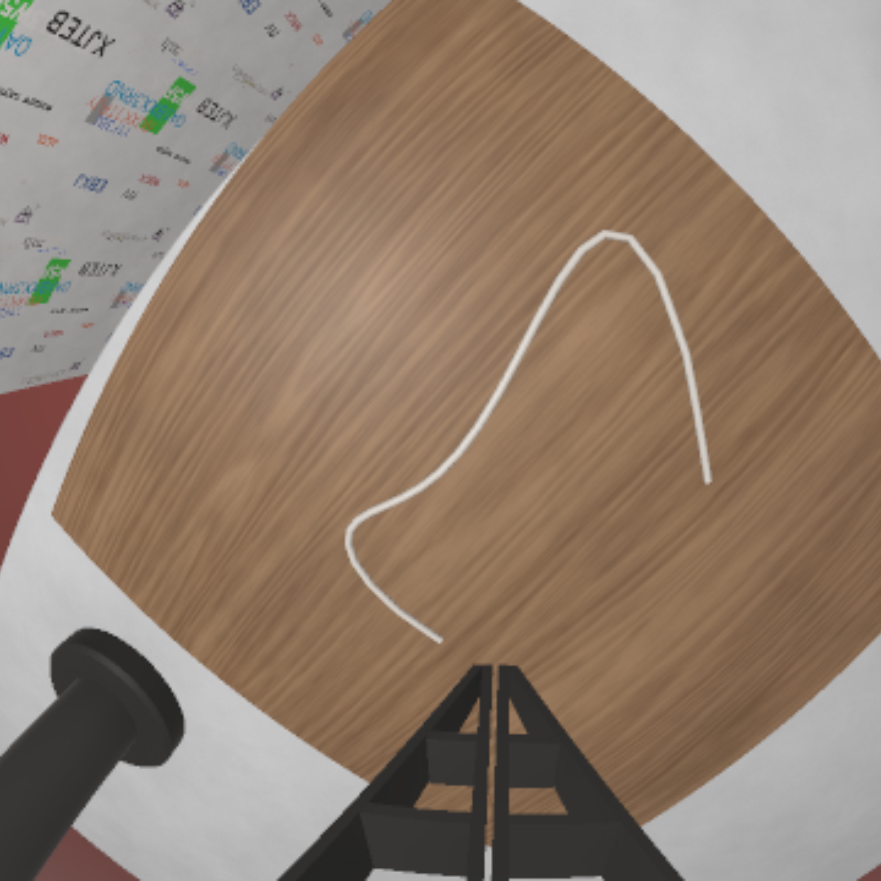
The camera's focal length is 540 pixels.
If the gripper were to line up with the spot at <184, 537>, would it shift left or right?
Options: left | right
left

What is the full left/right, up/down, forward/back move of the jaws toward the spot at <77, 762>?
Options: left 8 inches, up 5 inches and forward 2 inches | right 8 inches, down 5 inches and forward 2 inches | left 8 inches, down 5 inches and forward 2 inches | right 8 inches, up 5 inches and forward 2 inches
left 8 inches, down 5 inches and forward 2 inches

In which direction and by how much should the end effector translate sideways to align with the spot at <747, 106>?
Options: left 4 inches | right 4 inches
right 4 inches

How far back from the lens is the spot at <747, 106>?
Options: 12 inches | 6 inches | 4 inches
6 inches

